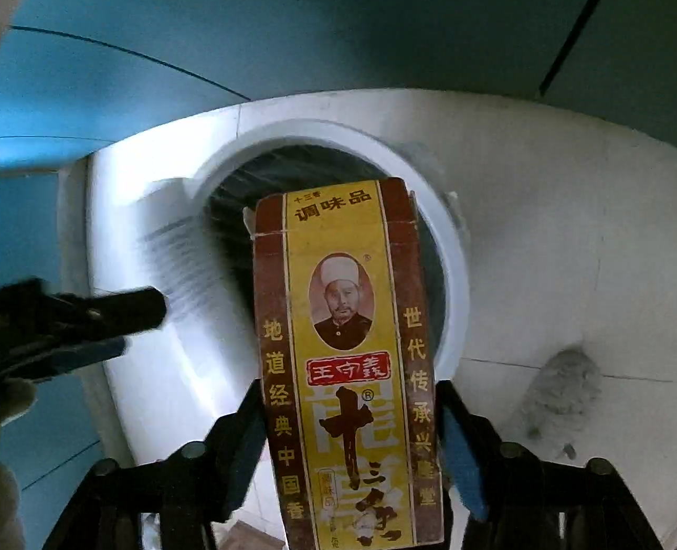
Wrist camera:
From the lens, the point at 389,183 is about 11.3 centimeters away.
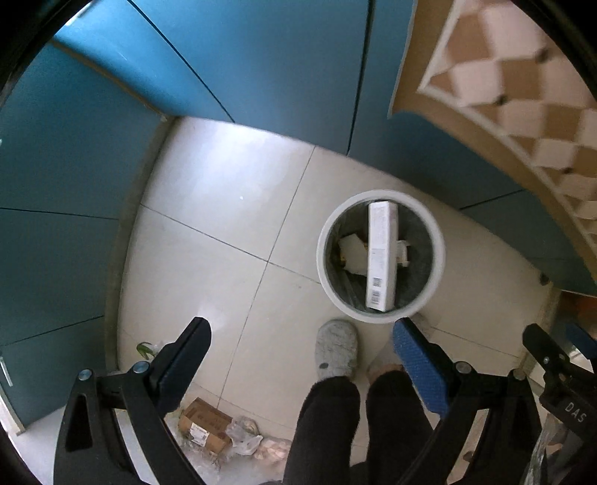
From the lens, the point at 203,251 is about 59.6 centimeters away.
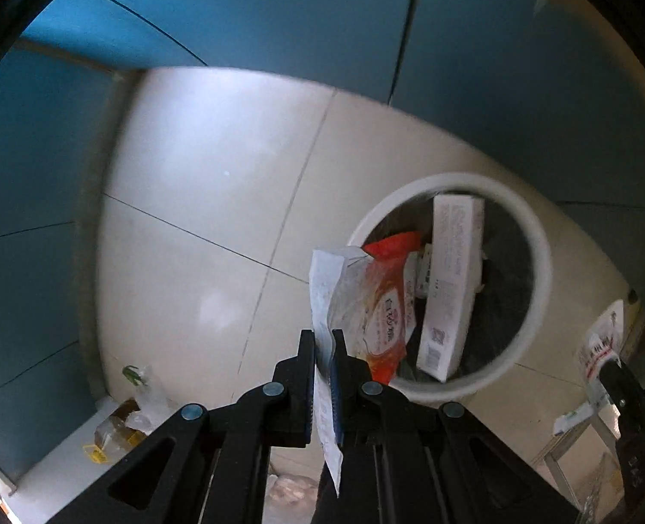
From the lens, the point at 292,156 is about 47.4 centimeters away.
